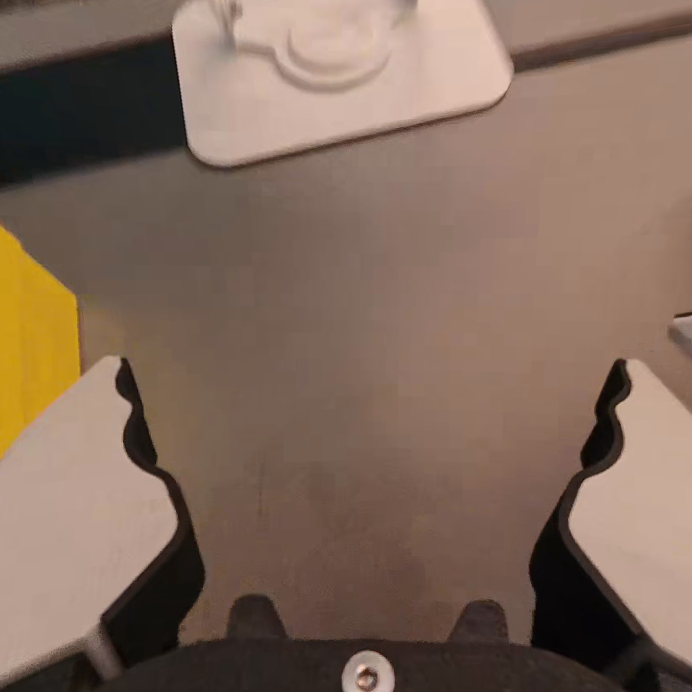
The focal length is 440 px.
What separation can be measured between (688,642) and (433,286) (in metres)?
0.222

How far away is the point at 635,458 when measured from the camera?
80 mm

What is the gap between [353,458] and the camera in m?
0.231

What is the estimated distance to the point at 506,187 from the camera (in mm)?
282

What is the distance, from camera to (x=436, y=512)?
0.707ft

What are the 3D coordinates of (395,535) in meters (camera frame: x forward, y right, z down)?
(0.214, 0.026, 0.095)

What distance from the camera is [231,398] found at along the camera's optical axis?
0.823 ft

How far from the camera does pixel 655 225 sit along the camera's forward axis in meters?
0.260

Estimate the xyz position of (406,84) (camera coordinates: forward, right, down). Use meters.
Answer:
(0.317, 0.044, -0.179)

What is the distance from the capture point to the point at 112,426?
0.093 meters

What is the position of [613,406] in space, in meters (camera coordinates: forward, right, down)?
(0.094, 0.060, 0.014)

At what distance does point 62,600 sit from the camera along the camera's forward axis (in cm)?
6.1

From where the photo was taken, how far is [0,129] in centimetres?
34.4
